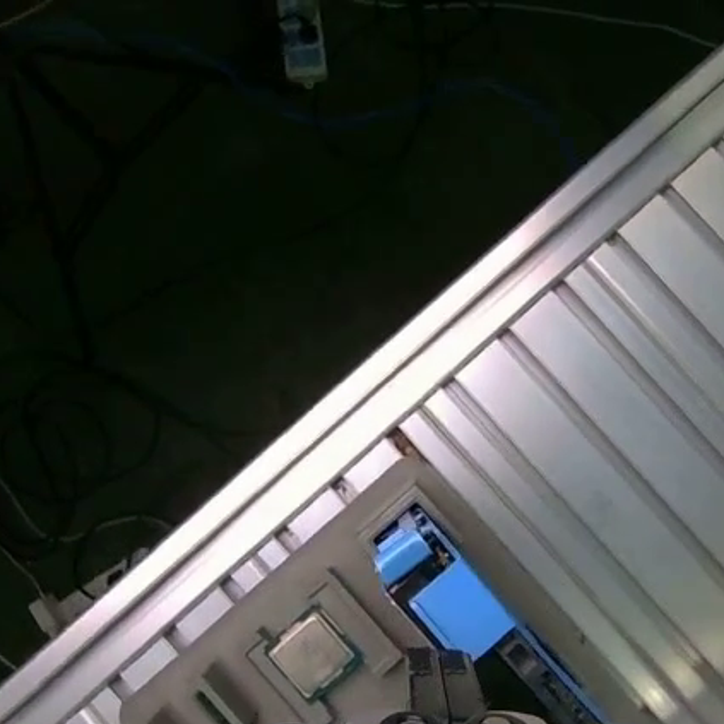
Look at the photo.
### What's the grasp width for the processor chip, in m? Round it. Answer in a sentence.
A grasp on the processor chip requires a jaw opening of about 0.03 meters.

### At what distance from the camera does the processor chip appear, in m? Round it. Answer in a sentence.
The processor chip is at a depth of 0.34 meters.

